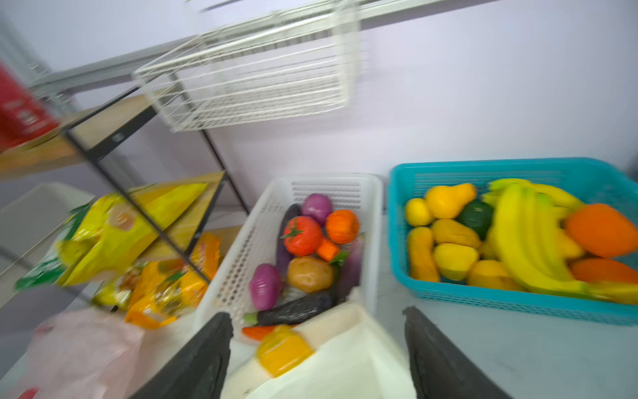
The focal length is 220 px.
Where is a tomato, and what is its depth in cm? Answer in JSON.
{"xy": [301, 236], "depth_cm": 42.2}
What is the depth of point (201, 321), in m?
0.335
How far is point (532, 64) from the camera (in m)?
0.325
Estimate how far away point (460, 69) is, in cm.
34.8
